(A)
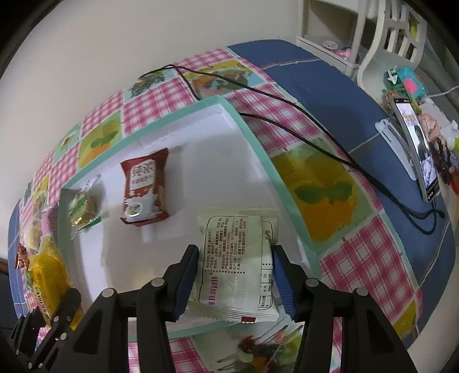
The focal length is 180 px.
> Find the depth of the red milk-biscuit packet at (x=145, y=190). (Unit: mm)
~159 mm.
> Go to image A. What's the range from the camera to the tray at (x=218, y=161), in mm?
~189 mm.
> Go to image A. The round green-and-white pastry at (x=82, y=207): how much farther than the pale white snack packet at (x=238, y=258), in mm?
~60 mm.
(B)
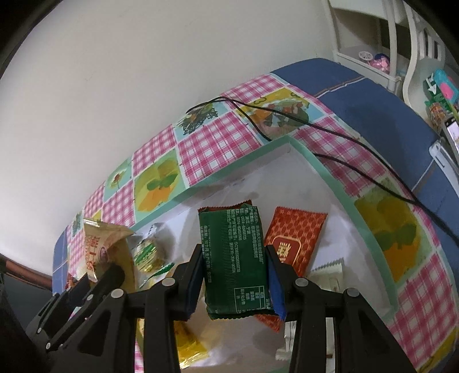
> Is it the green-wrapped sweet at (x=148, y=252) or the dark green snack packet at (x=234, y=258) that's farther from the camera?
The green-wrapped sweet.
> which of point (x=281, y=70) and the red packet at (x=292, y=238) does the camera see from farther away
Point (x=281, y=70).
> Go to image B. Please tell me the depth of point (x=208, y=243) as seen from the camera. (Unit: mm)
~106 mm.
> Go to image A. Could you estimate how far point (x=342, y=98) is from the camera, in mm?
~216 mm.
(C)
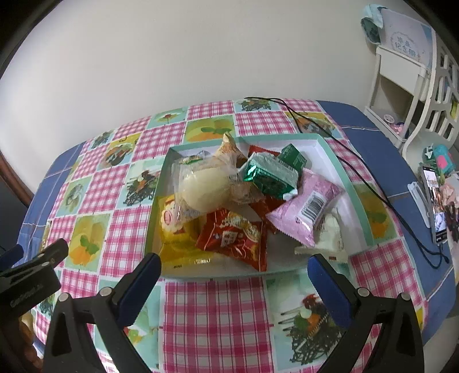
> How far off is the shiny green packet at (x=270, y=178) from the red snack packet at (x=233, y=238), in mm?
~73 mm.
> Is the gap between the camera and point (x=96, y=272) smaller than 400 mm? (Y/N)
Y.
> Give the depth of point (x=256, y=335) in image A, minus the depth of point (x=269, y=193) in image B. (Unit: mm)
-75 mm.
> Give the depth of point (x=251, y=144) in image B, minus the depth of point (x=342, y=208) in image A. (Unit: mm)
86 mm.
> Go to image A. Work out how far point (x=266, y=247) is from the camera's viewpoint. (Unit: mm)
~112 mm.
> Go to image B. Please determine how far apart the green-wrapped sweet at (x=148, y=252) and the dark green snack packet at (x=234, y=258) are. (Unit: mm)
~160 mm.
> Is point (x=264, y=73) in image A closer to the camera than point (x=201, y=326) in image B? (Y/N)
N.
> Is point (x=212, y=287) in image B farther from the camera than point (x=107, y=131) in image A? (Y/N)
N.
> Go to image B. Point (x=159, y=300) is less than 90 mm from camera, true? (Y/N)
Y.
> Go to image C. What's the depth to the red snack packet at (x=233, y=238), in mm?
~180 mm.
